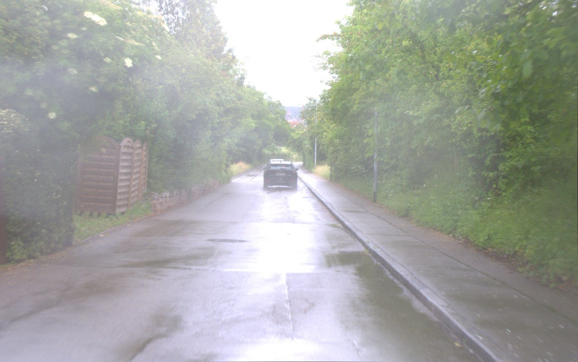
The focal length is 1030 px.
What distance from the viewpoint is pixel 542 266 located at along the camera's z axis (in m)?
13.1

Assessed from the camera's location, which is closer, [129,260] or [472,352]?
[472,352]

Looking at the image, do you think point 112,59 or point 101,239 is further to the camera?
point 101,239

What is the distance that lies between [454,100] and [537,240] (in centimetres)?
496

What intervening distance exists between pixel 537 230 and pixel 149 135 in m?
15.7

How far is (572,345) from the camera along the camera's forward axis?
8.15 metres

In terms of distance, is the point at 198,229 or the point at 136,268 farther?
the point at 198,229

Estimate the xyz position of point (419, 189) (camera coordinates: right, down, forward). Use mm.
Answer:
(3518, 314, 27390)

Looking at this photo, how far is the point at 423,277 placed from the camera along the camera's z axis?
42.6 ft

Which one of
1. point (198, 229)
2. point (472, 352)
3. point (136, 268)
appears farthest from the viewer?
point (198, 229)

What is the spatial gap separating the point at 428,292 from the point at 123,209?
1382 cm

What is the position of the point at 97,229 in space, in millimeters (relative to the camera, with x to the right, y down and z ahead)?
(-3886, 1061, 21101)

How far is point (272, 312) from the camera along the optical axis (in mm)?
10666

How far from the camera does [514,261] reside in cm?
1461

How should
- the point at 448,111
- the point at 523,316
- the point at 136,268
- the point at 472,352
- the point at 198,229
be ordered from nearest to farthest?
1. the point at 472,352
2. the point at 523,316
3. the point at 136,268
4. the point at 448,111
5. the point at 198,229

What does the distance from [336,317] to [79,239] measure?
8046 mm

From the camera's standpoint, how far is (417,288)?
489 inches

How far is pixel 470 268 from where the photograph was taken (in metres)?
13.8

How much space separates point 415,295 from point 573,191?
4.31 meters

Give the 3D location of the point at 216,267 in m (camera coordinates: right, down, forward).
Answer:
(-1.01, 1.28, 14.74)

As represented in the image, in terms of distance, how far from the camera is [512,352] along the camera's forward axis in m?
7.89

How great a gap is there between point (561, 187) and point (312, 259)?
13.2 ft

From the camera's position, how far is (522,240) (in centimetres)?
1480
